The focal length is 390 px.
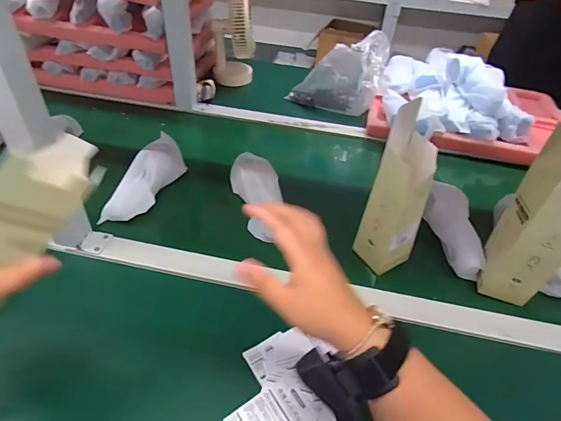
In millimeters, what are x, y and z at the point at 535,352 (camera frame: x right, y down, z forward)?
(373, 209, 567)

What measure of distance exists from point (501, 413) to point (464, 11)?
8.084 ft

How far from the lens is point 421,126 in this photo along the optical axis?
2.569ft

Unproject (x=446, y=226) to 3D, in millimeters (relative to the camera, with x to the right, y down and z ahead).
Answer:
(254, 25, 594)

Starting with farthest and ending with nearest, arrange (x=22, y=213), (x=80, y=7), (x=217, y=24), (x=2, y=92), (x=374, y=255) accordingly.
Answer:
(x=217, y=24) → (x=80, y=7) → (x=374, y=255) → (x=2, y=92) → (x=22, y=213)

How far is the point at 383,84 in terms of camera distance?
961 mm

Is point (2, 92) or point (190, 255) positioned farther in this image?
point (190, 255)

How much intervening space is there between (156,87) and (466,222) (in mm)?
710

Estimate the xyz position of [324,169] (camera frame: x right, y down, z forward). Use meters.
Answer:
(0.120, -0.111, 1.056)

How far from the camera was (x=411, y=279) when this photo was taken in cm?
71.2

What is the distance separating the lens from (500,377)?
2.015ft

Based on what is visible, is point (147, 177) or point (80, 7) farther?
point (80, 7)

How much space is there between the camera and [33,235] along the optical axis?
0.302m

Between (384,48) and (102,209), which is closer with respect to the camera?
(102,209)

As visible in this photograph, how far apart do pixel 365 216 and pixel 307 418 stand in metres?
0.269

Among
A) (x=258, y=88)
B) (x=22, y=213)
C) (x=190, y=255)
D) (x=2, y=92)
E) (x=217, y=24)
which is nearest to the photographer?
(x=22, y=213)

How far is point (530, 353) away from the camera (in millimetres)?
573

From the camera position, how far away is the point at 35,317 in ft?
1.665

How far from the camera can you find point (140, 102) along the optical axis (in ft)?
3.004

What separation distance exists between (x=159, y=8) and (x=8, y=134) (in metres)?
0.480

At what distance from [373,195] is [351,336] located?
0.830 ft

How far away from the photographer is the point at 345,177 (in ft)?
3.413

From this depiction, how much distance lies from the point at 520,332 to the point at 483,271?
0.169m
